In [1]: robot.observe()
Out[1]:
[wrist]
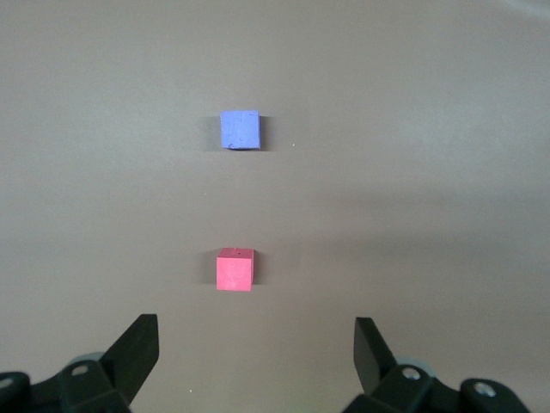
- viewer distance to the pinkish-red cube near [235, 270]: 22.7 inches.
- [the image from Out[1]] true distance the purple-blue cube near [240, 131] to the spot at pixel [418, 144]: 12.7 inches.
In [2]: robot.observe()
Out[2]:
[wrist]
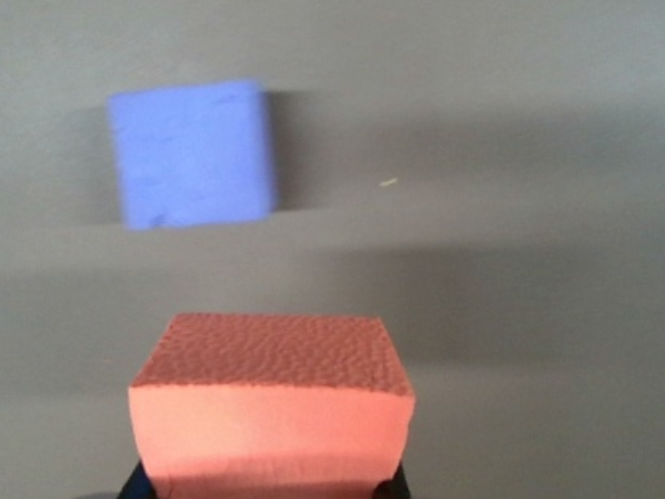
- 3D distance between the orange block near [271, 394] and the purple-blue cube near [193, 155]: 6.1 inches.
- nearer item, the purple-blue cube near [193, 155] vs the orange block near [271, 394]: The orange block.
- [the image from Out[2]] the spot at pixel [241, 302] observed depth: 13.1 inches.
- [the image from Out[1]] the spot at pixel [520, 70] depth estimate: 23.0 inches.
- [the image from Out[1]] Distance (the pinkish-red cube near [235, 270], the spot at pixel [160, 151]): 10.0 inches.
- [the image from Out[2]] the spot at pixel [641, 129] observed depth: 12.6 inches.
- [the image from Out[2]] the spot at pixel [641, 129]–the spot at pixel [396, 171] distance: 5.0 inches.
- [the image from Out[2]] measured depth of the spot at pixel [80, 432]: 13.6 inches.
